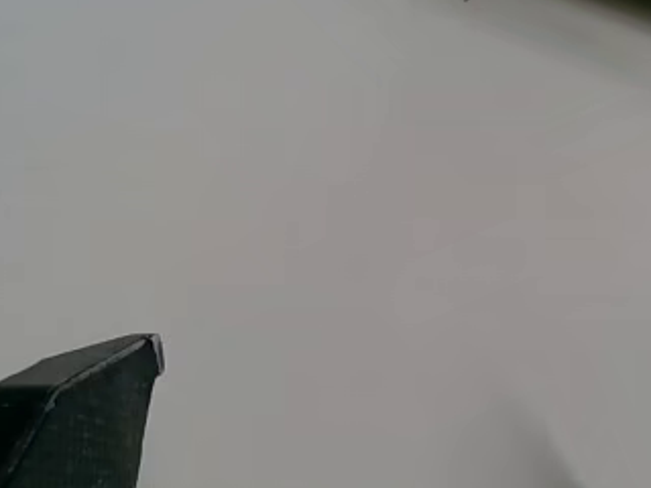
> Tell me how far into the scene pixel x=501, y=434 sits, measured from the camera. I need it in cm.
That's 13.1 centimetres.
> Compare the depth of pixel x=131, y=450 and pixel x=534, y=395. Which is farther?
That would be pixel x=534, y=395.
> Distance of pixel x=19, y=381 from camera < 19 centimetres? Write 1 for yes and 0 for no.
1
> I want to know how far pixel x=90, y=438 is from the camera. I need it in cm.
Maybe 8.2 centimetres.
